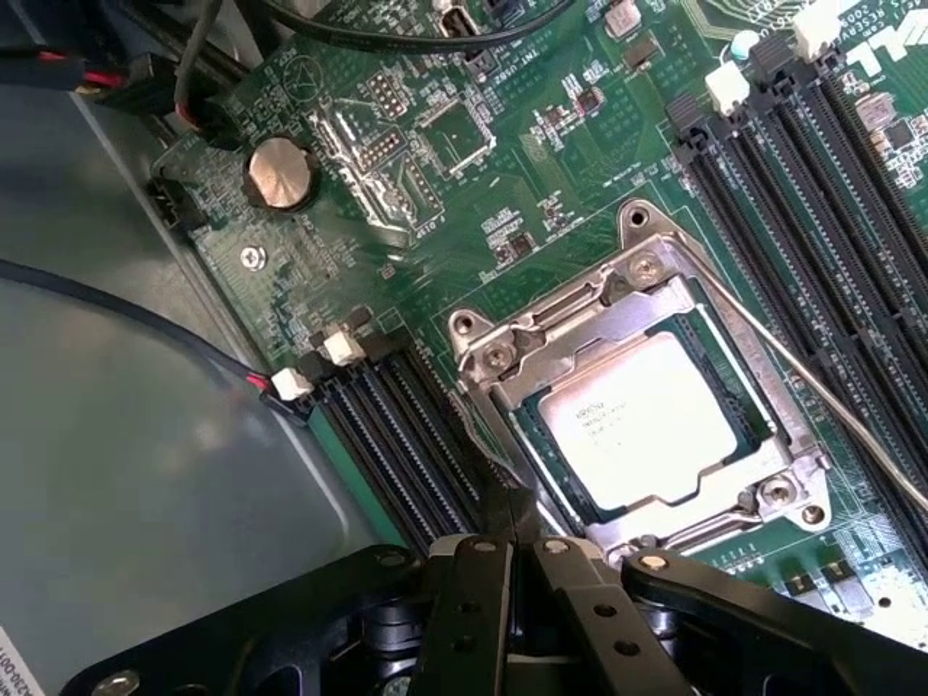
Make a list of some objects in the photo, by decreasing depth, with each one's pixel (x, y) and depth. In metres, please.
1. silver screw: [254, 257], 0.179 m
2. black cable: [215, 64], 0.177 m
3. silver screw: [498, 355], 0.163 m
4. green motherboard: [444, 186], 0.162 m
5. silver screw: [812, 515], 0.158 m
6. metal CPU socket: [640, 409], 0.154 m
7. silver screw: [777, 492], 0.152 m
8. silver screw: [645, 268], 0.149 m
9. black RAM slot: [905, 516], 0.149 m
10. black cable: [196, 42], 0.141 m
11. black RAM slot: [889, 215], 0.136 m
12. black RAM slot: [892, 197], 0.135 m
13. black cable: [350, 38], 0.132 m
14. silver screw: [556, 547], 0.114 m
15. silver screw: [654, 563], 0.105 m

